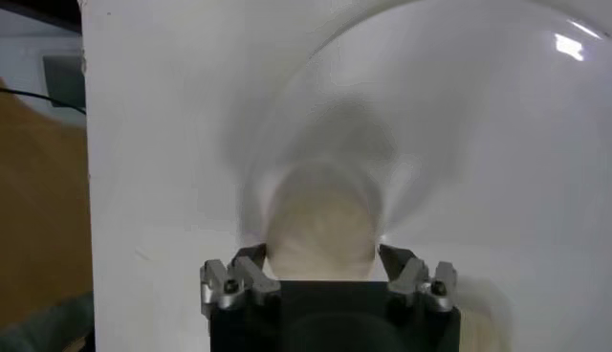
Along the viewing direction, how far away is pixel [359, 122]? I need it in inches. 9.2 inches
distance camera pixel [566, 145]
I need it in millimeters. 231 millimeters
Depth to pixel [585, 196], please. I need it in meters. 0.234 meters
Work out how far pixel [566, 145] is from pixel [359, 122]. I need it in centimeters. 15.5 centimeters
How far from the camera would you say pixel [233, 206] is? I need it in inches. 10.1 inches
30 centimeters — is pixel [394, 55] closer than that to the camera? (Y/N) Y
